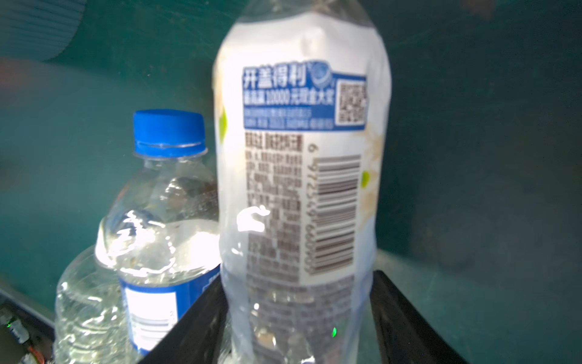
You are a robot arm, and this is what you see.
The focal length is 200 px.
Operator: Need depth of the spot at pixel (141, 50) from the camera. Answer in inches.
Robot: I'd estimate 5.5 in.
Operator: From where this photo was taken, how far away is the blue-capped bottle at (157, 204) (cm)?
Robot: I'd estimate 9.4 cm.
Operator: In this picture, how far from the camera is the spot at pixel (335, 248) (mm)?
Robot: 62 mm, roughly.
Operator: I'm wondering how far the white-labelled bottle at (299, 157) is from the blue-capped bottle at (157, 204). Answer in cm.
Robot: Straight line: 7.7 cm.
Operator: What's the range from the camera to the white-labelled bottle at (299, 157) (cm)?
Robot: 5.6 cm, roughly.
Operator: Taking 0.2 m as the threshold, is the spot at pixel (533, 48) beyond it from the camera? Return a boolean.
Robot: false
